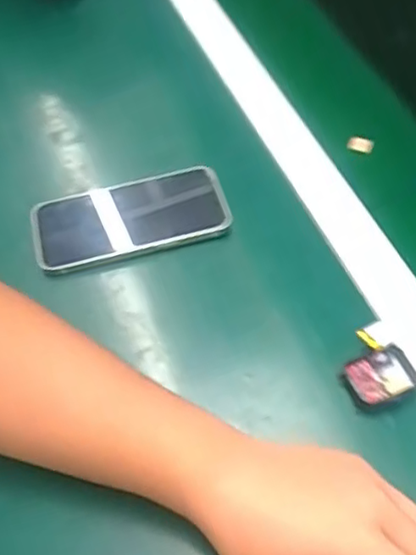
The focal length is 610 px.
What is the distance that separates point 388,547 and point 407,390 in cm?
13.0

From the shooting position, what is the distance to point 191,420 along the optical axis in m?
0.333

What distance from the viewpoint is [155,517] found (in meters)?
0.341

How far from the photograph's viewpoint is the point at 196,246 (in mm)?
477

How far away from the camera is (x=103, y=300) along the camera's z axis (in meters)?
0.450

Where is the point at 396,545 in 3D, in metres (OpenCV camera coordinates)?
(0.088, 0.125, 0.267)

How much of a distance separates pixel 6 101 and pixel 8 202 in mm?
206

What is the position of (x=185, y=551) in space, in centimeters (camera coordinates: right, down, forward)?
(-1.3, 15.4, 33.0)

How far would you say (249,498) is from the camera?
0.952 feet

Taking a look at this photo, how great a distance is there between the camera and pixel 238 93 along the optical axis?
103.3cm

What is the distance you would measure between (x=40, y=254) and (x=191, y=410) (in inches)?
8.13

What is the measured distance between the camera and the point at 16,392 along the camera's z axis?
1.146 feet

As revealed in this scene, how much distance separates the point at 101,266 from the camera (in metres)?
0.471

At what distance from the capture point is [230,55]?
3.410ft

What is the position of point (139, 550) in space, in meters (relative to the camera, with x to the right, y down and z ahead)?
(-0.039, 0.154, 0.333)

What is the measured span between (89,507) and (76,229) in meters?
0.217
